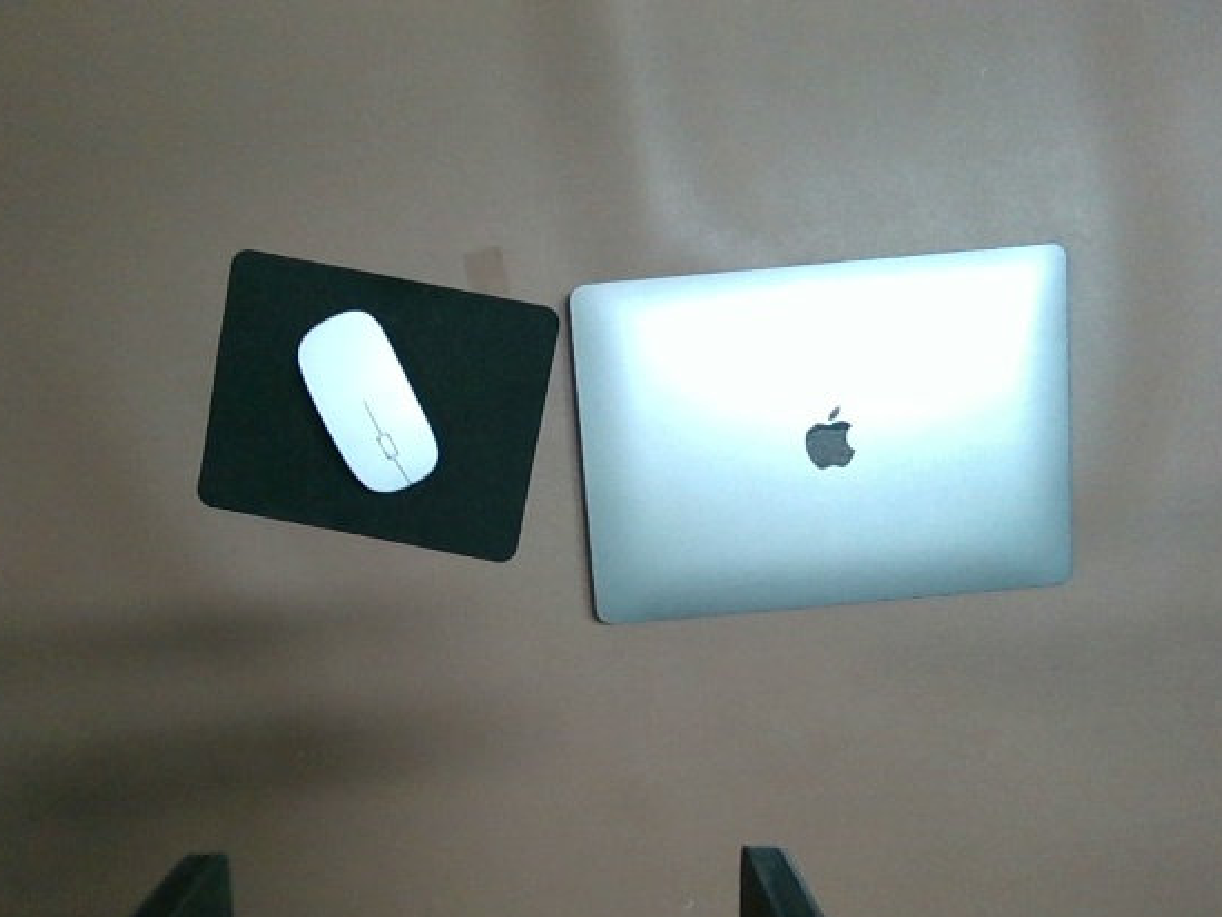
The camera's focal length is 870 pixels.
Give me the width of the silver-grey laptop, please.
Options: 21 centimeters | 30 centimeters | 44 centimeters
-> 21 centimeters
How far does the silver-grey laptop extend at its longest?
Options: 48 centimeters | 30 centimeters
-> 30 centimeters
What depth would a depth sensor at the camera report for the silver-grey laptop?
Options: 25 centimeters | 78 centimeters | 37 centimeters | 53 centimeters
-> 53 centimeters
